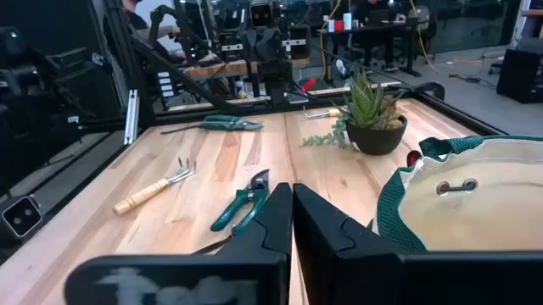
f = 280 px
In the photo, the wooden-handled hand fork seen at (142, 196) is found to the left of the gripper.
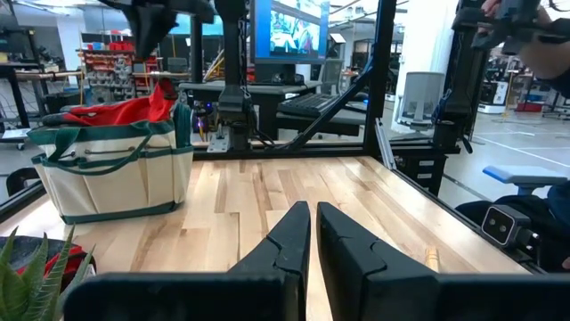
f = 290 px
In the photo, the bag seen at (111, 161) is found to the left of the gripper.
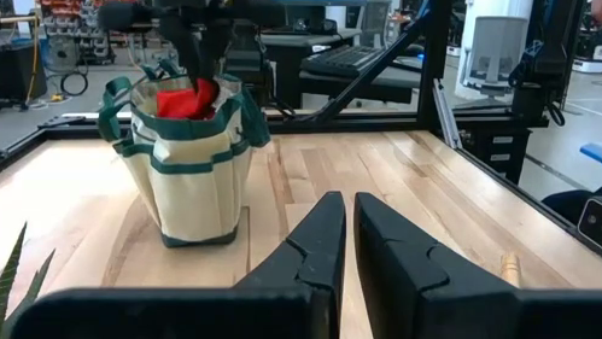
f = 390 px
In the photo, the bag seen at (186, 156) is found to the left of the gripper.
